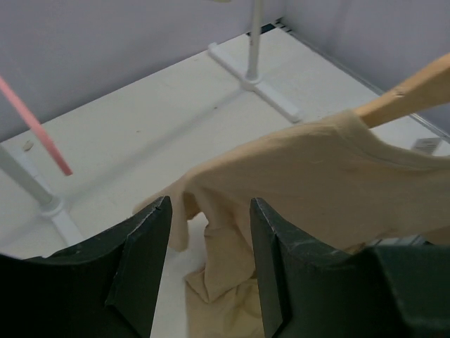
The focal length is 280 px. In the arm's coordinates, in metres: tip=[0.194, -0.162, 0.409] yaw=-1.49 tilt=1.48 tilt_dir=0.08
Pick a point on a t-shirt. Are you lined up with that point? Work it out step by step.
T-shirt: at (354, 189)
Spot straight below the gripper: (212, 307)
Offset right in the image ≈ 0.145 m
Offset up in the image ≈ 0.074 m
Image right, in the arm's axes = (cos(yaw), sin(yaw)) = (cos(-1.49), sin(-1.49)) = (0.081, -0.997)
Image up, in the arm's axes = (-sin(yaw), cos(yaw)) = (0.997, 0.081)
Move = offset right * image right + offset up * image up = 0.145 * (0.081, -0.997) + 0.074 * (0.997, 0.081) = (0.086, -0.139) m
Goal = tip + move = (0.194, -0.162) + (0.086, -0.139) = (0.280, -0.301) m
Distance to move = sqrt(0.086^2 + (-0.139)^2) = 0.163 m
Lined up (within 0.02 m)? 0.163 >= 0.02, so no
